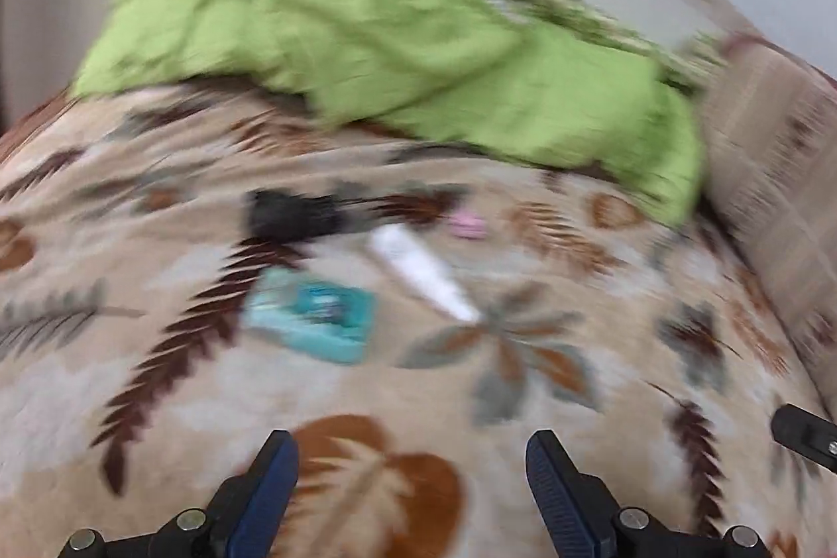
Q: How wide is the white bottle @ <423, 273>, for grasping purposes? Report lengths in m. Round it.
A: 0.03 m
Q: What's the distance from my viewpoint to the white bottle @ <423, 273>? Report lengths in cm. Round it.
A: 30 cm
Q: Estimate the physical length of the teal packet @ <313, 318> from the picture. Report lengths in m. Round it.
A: 0.08 m
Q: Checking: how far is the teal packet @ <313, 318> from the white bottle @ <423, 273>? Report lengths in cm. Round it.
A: 9 cm
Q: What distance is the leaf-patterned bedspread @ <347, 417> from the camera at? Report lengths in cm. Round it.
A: 23 cm
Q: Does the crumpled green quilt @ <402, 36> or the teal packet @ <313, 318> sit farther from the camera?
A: the crumpled green quilt
